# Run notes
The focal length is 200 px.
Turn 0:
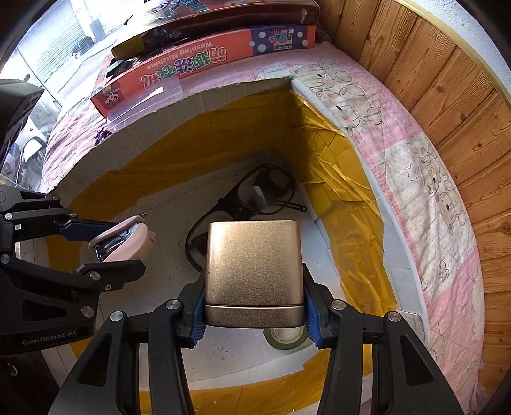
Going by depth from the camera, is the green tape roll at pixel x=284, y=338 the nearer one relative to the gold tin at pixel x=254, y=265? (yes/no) no
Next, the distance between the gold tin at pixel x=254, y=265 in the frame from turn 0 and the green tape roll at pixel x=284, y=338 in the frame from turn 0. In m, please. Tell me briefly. 0.138 meters or so.
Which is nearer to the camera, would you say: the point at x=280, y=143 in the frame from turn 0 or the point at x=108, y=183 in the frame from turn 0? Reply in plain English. Looks like the point at x=108, y=183 in the frame from turn 0.
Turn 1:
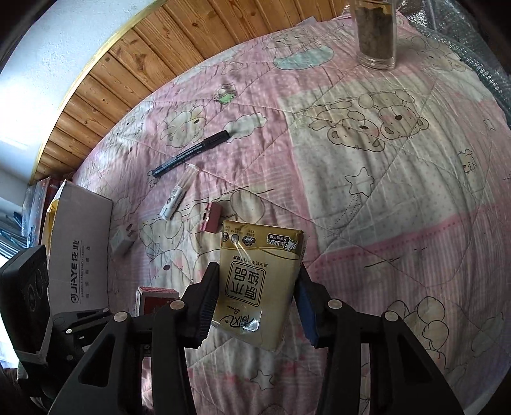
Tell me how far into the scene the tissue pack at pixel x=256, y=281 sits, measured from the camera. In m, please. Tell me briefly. The depth is 0.103 meters.
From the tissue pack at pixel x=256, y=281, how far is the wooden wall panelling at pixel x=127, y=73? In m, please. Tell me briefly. About 0.594 meters.
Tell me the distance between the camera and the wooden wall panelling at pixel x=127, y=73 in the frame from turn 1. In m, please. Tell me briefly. Somewhere near 0.340 meters.
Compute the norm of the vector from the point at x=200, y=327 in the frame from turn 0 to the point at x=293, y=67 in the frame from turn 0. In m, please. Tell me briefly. 0.402 meters
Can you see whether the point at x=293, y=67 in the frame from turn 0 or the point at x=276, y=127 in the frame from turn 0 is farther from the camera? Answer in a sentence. It would be the point at x=293, y=67 in the frame from turn 0.
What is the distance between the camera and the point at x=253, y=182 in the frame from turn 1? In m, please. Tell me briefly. 0.207 meters.
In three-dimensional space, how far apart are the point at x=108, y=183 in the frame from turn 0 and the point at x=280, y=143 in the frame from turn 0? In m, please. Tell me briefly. About 0.177 meters, straight-line.
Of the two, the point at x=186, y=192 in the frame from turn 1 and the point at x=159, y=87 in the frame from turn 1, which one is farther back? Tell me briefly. the point at x=159, y=87 in the frame from turn 1
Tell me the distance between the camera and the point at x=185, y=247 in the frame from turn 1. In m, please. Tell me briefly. It's about 0.217 meters away.
